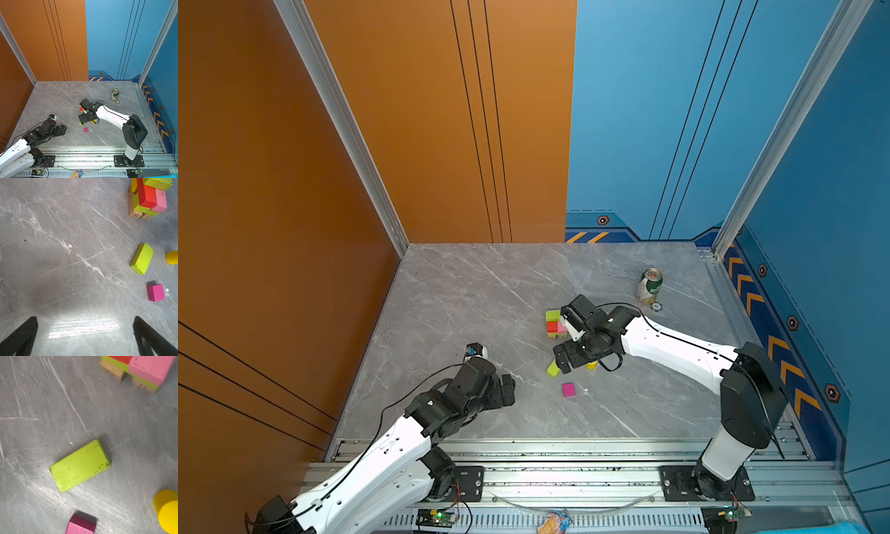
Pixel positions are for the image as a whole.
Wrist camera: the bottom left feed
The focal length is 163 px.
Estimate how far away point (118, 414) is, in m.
0.171
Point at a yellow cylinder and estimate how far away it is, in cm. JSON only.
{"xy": [174, 512], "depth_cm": 14.3}
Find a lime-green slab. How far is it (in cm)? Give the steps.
Position in the image: (80, 465)
Endpoints: (54, 479), (104, 452)
Span in pixels = sqrt((104 - 54)^2 + (479 - 452)^2) = 57 px
Actual span: about 6.1 cm
Distance = focal length * actual span / span in pixels = 163 * 6.1 / 57 = 17.4 cm
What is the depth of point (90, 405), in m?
0.174
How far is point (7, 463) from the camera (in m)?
0.197
